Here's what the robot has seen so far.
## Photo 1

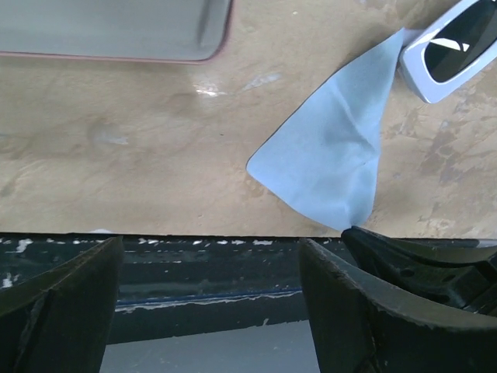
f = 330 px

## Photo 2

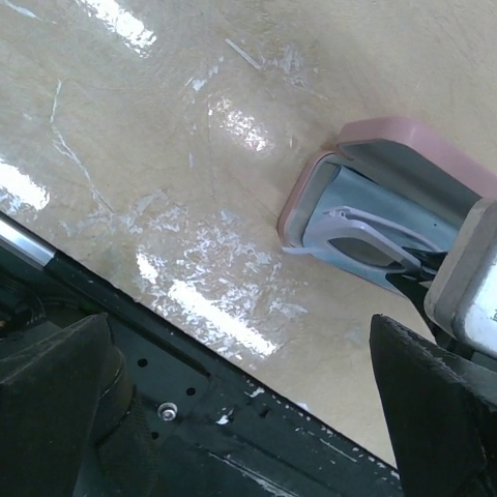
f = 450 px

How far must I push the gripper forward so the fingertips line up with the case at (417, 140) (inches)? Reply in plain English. Depth-wise, along the approach, the case at (417, 140) lies in front of the fingers by 4.1 inches.
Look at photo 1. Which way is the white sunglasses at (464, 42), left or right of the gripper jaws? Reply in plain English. To grasp the white sunglasses at (464, 42), the jaws have to slide right.
